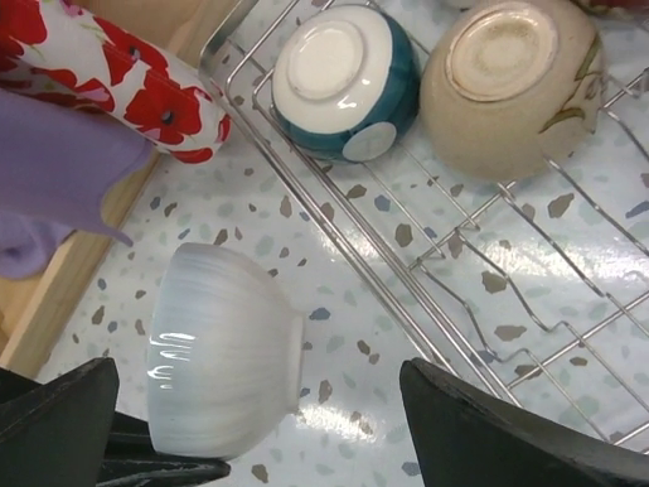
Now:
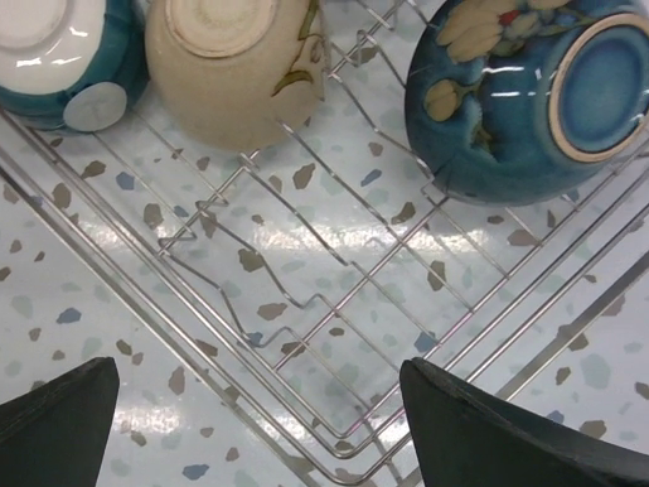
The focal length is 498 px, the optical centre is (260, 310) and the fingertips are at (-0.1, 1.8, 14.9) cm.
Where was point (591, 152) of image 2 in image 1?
out of view
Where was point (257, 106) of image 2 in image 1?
[523, 142]
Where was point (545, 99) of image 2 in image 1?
out of view
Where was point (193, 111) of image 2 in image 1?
[458, 147]
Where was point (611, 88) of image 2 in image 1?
out of view
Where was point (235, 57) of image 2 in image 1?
[507, 100]
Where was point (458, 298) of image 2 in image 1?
out of view
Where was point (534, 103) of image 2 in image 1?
out of view
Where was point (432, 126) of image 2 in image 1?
out of view
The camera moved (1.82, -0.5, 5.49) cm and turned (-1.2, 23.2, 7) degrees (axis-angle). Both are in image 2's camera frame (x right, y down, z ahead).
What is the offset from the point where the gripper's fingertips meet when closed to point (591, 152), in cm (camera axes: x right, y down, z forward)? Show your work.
Match in image 1: out of view, so can't triangulate
Estimated depth ~ 22.4 cm
Right of the camera ~ 15.1 cm
Down from the camera ~ -7.2 cm
Offset = (right, down, depth) - fingertips = (15.1, -7.2, 22.4) - (-0.1, 1.8, 14.9) = (15.2, -9.0, 7.5) cm
Is that point where the fingertips would close? no
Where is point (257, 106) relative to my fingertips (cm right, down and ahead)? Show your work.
Match in image 1: (523, 142)
Lens distortion: small
Corrected for the turn = (523, 142) rotated by (1.2, -23.2, -7) degrees = (282, 133)
Parallax in y = 133 - 106 = 27 px
Pixels from centre = 133 - 310 = -177 px
Depth = (focal length * move down - pixels from centre * move ahead) / parallax = (498 * (-0.5) - (-177) * 5.49) / 27 = (-249 - (-971.73)) / 27 = 722.73 / 27 = 26.8 cm
Right of the camera = (x - centre x) * depth / focal length = (257 - 260) * 26.8 / 498 = -0.2 cm
Down from the camera = (y - centre y) * depth / focal length = (106 - 310) * 26.8 / 498 = -11.0 cm
Offset = (right, down, depth) - fingertips = (-0.2, -11.0, 26.8) - (-0.1, 1.8, 14.9) = (-0.1, -12.8, 11.9) cm
Is that point where the fingertips would close? no
